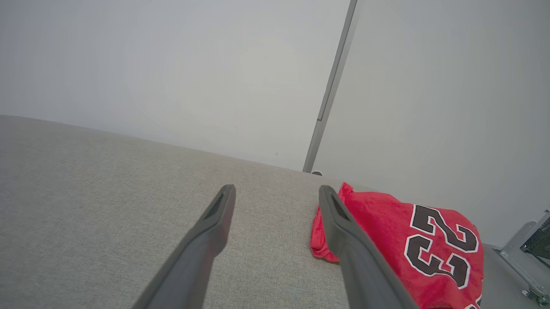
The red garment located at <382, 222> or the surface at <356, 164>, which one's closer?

the red garment located at <382, 222>

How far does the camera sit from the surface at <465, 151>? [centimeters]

70.3 centimeters

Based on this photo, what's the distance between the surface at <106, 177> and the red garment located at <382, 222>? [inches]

16.4 inches

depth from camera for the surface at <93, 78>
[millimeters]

641 millimeters

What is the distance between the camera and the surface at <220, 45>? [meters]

0.586 meters

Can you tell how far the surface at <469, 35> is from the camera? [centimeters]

57.1 centimeters

